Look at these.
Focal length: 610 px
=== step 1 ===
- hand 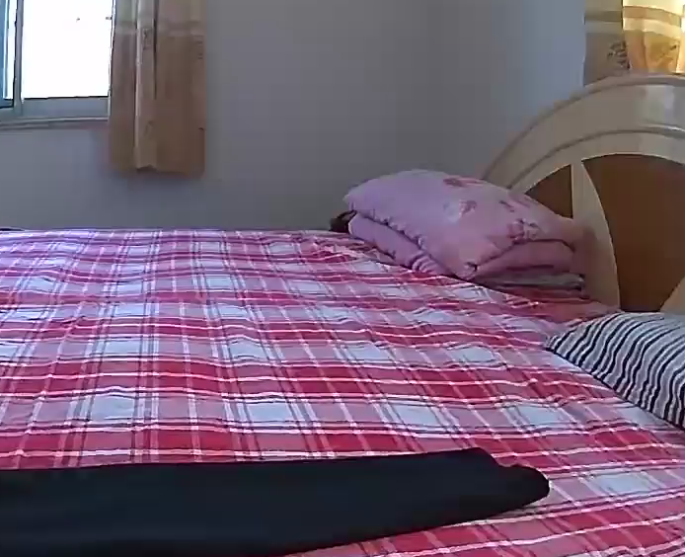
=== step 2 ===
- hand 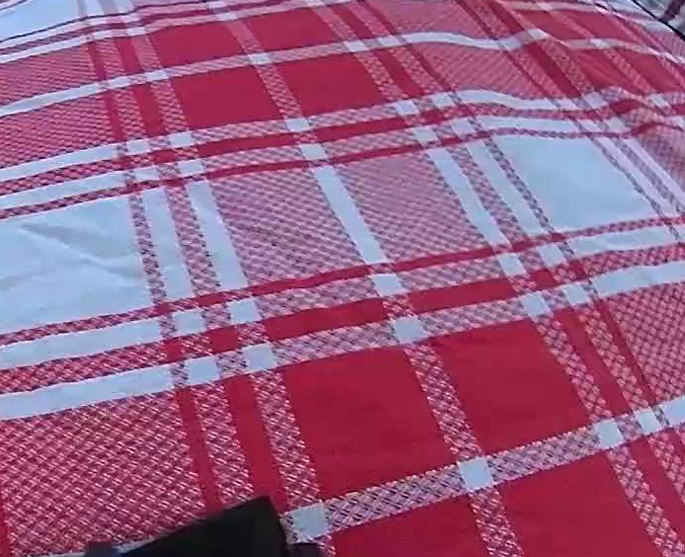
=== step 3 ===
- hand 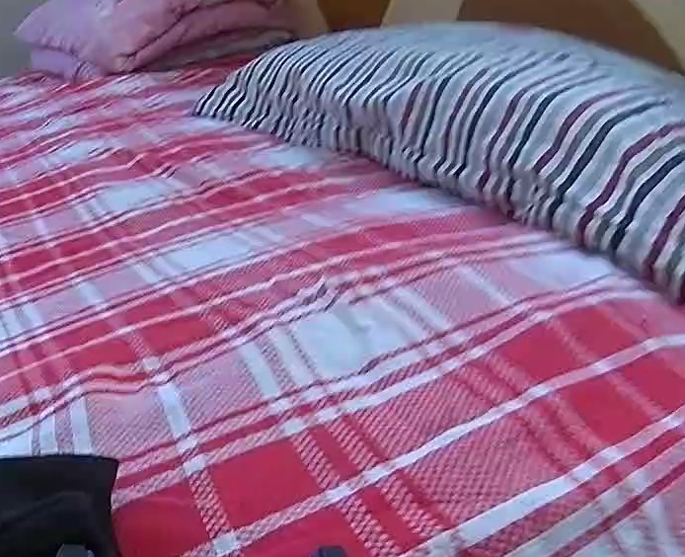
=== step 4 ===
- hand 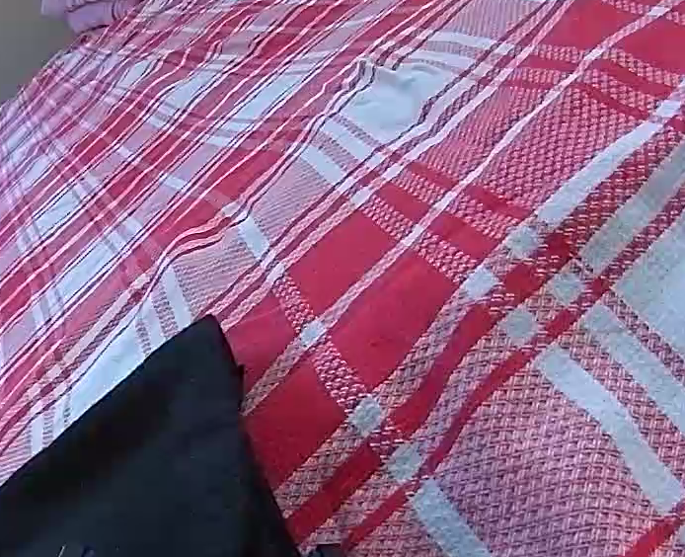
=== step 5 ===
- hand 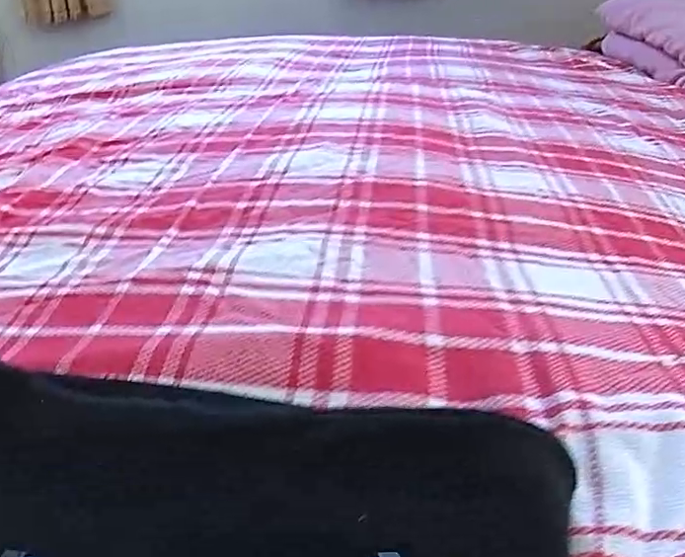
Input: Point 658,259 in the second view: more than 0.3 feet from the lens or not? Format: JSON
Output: {"answer": true}
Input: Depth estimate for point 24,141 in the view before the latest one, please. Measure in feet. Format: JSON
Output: {"answer_ft": 2.7}
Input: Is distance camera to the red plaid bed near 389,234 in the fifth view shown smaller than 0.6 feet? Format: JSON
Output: {"answer": false}
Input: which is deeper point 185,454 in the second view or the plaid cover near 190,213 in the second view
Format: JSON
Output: {"answer": "plaid cover near 190,213 in the second view"}
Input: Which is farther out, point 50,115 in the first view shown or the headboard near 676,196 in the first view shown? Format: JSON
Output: {"answer": "point 50,115 in the first view shown"}
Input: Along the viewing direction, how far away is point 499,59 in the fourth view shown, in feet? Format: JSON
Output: {"answer_ft": 0.7}
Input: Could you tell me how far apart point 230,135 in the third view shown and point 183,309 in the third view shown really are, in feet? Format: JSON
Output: {"answer_ft": 1.3}
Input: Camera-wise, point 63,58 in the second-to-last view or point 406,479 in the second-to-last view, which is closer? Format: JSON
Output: {"answer": "point 406,479 in the second-to-last view"}
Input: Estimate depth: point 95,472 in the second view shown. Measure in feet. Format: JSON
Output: {"answer_ft": 0.4}
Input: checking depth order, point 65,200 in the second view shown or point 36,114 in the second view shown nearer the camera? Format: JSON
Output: {"answer": "point 65,200 in the second view shown"}
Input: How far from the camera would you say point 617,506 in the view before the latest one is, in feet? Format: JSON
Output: {"answer_ft": 0.3}
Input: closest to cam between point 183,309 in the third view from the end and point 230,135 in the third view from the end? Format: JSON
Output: {"answer": "point 183,309 in the third view from the end"}
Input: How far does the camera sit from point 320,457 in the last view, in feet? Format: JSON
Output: {"answer_ft": 0.6}
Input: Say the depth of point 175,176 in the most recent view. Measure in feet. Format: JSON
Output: {"answer_ft": 1.6}
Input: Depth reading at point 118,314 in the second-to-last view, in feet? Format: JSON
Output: {"answer_ft": 0.9}
